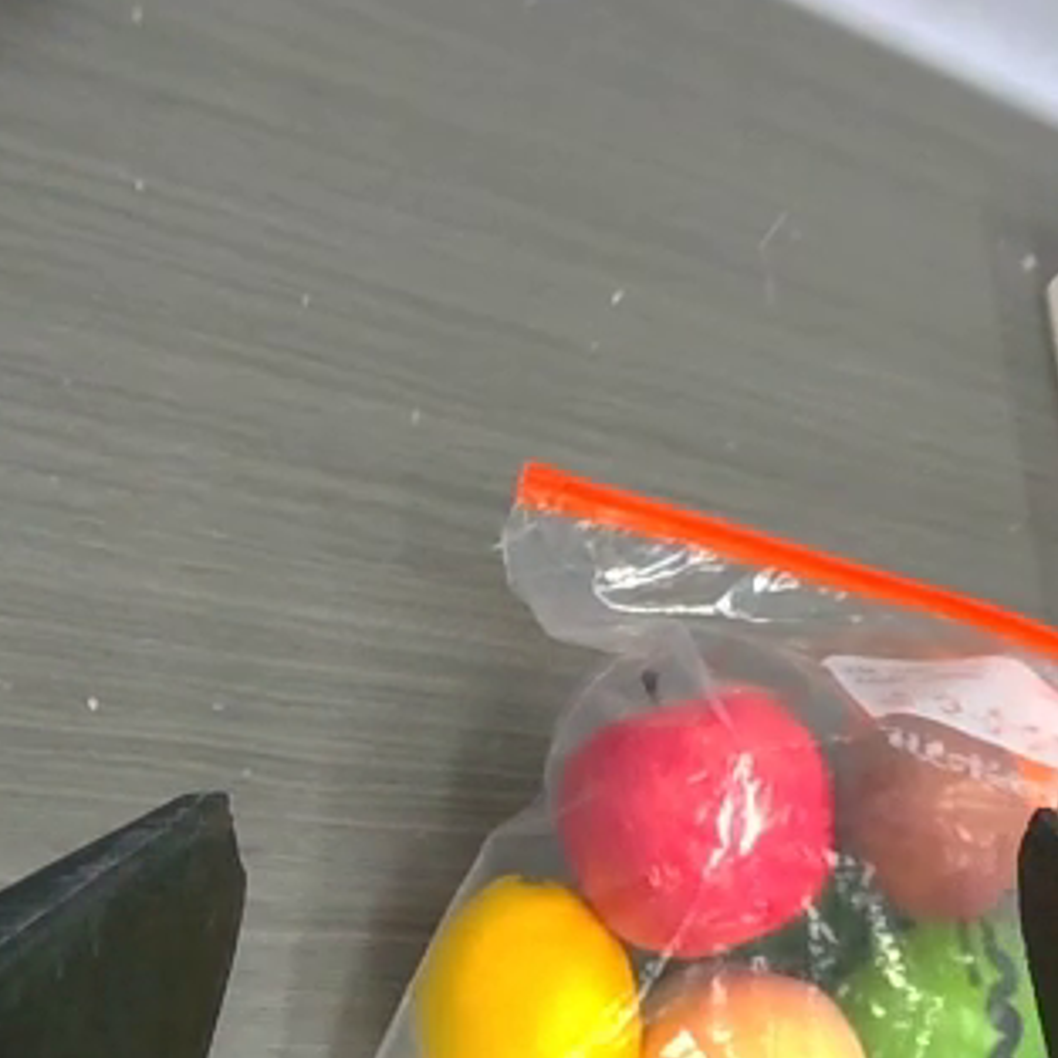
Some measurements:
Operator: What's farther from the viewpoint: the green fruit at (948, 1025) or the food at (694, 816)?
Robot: The green fruit.
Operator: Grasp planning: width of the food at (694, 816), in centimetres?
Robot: Around 7.6 centimetres.
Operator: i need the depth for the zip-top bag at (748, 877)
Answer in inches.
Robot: Around 14.0 inches.
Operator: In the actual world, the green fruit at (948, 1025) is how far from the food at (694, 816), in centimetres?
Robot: Around 12.0 centimetres.
